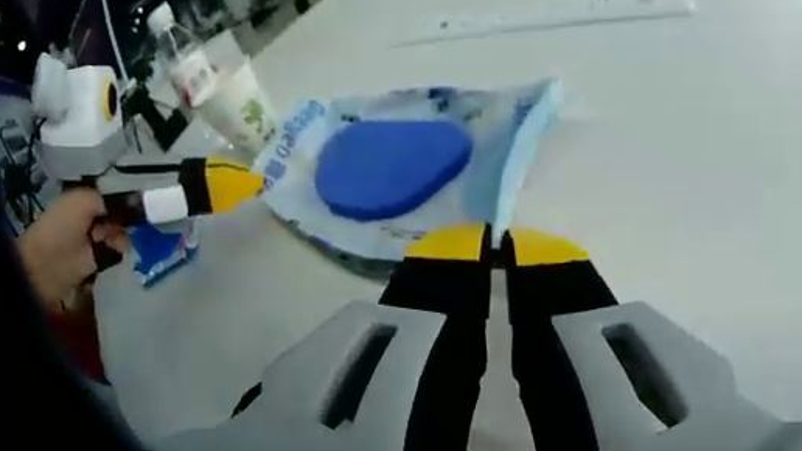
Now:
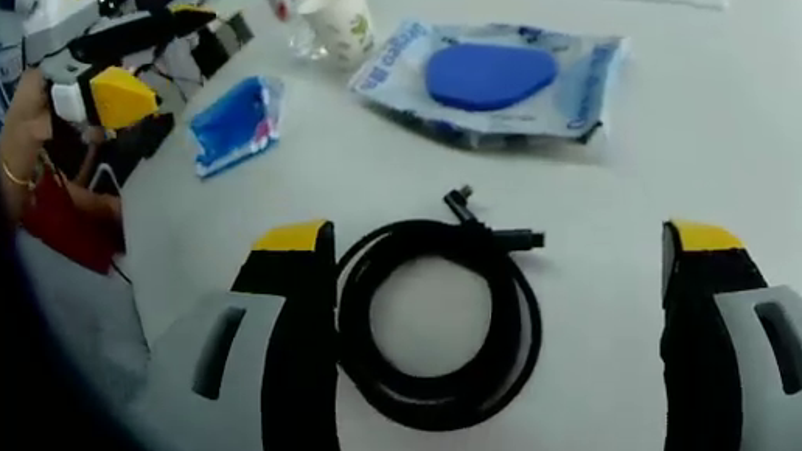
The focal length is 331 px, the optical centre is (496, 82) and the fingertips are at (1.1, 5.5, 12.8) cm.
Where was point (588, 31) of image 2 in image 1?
[515, 80]
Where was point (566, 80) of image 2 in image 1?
[480, 160]
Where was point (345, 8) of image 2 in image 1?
[235, 95]
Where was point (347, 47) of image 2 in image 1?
[245, 138]
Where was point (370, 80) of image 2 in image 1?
[267, 177]
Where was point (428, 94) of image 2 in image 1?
[318, 197]
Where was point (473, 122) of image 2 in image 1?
[357, 240]
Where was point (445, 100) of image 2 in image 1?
[334, 207]
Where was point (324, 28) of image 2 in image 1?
[218, 119]
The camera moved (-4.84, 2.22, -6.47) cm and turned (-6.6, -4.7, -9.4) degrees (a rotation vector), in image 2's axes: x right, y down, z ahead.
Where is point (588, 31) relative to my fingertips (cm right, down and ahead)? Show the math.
Same point in image 1: (515, 80)
Lens distortion: too large to triangulate
Depth ≈ 28.7 cm
Right of the camera ≈ 8.3 cm
Down from the camera ≈ -4.5 cm
From the fingertips = (right, down, depth) − fingertips = (8.3, -4.5, 28.7) − (1.1, 5.5, 12.8) = (7.2, -10.0, 15.9) cm
Would closing now pinch that exact spot? no
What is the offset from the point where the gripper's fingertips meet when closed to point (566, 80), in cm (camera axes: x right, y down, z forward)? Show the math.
Same point in image 1: (480, 160)
Lens distortion: small
Corrected for the turn = (480, 160) rotated by (6.6, 4.7, 9.4) degrees = (498, 119)
Disparity in x = 498 − 566 = -68 px
Pixels from centre = 498 − 496 = 2 px
Depth = (focal length × move right − pixels from centre × move ahead) ÷ disparity = (331 × (-4.84) − 2 × (-6.47)) ÷ (-68) = (-1602.04 − (-12.94)) ÷ (-68) = -1589.1 ÷ (-68) = 23.4 cm
Right of the camera ≈ 5.1 cm
Down from the camera ≈ -0.2 cm
From the fingertips = (right, down, depth) − fingertips = (5.1, -0.2, 23.4) − (1.1, 5.5, 12.8) = (4.0, -5.7, 10.6) cm
Would closing now pinch that exact spot? no
